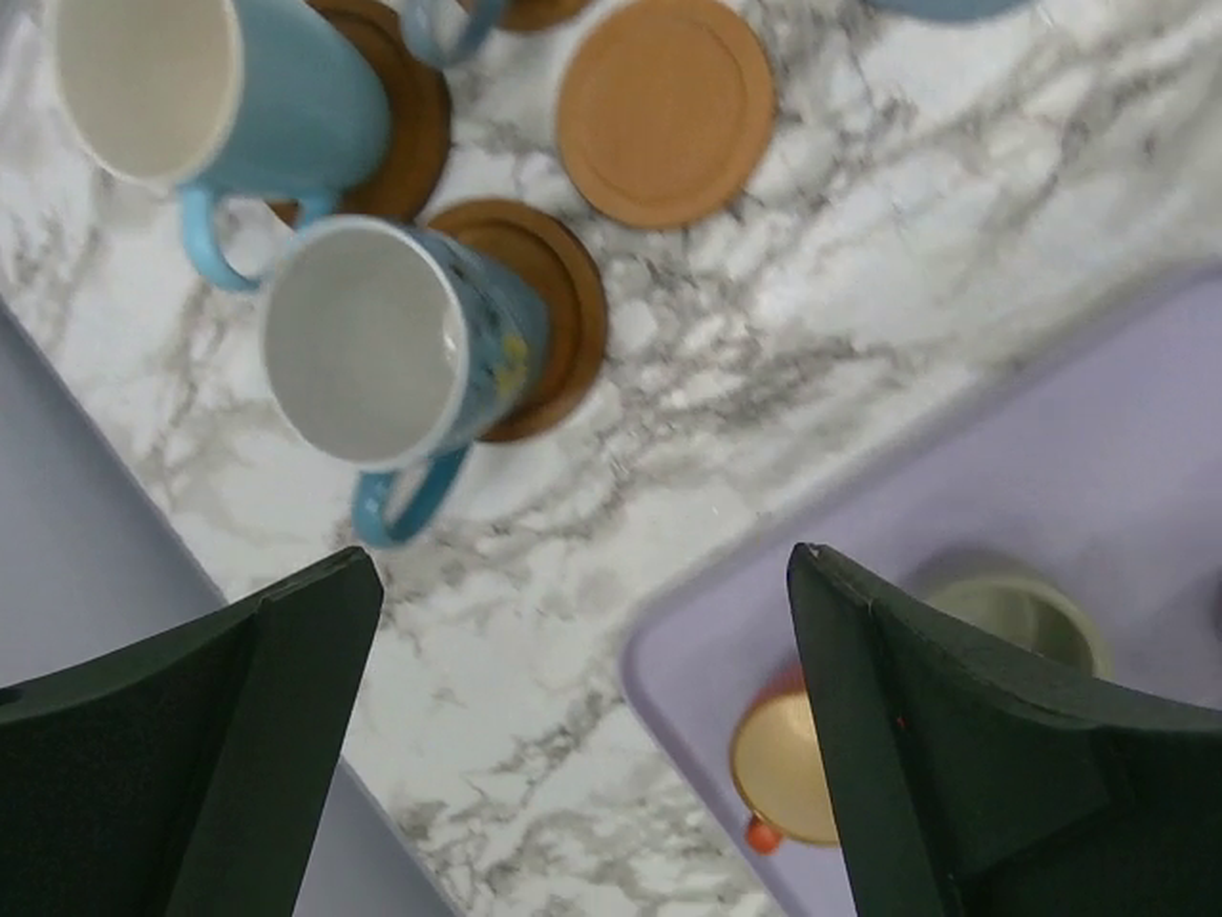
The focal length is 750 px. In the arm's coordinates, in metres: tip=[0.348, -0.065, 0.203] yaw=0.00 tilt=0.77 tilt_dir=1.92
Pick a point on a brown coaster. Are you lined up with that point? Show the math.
Brown coaster: pixel (669, 94)
Where the gripper would land if it went straight down: (734, 446)
Gap right in the picture: about -0.026 m
Gap up in the picture: about 0.143 m
Picture right, in the arm's axes = (cos(yaw), sin(yaw)) = (cos(0.00), sin(0.00)) = (1.000, 0.000)
Picture up, in the arm's axes = (-sin(yaw), cos(yaw)) = (0.000, 1.000)
Move = gap right * picture right + gap up * picture up = -0.026 * (1.000, 0.000) + 0.143 * (0.000, 1.000) = (-0.026, 0.143) m
New position = tip + move = (0.348, -0.065) + (-0.026, 0.143) = (0.322, 0.078) m
Length of the move = sqrt((-0.026)^2 + 0.143^2) = 0.145 m
Lined up (within 0.02 m)? 0.145 >= 0.02, so no
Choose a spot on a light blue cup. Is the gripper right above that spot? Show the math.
Light blue cup: pixel (405, 342)
Where the gripper would land if it went straight down: (734, 446)
Gap right in the picture: about -0.137 m
Gap up in the picture: about 0.045 m
Picture right, in the arm's axes = (cos(yaw), sin(yaw)) = (cos(0.00), sin(0.00)) = (1.000, 0.000)
Picture up, in the arm's axes = (-sin(yaw), cos(yaw)) = (0.000, 1.000)
Move = gap right * picture right + gap up * picture up = -0.137 * (1.000, 0.000) + 0.045 * (0.000, 1.000) = (-0.137, 0.045) m
New position = tip + move = (0.348, -0.065) + (-0.137, 0.045) = (0.211, -0.020) m
Length of the move = sqrt((-0.137)^2 + 0.045^2) = 0.144 m
Lined up (within 0.02 m)? 0.144 >= 0.02, so no
